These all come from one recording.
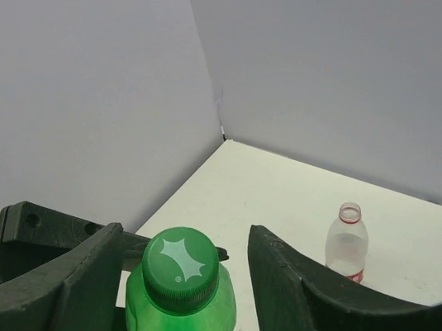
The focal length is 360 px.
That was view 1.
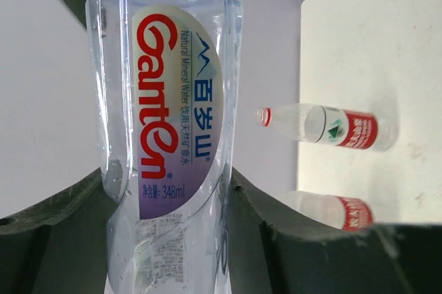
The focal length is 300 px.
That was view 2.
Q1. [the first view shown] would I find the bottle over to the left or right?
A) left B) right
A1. B

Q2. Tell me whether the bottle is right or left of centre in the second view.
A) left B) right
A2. B

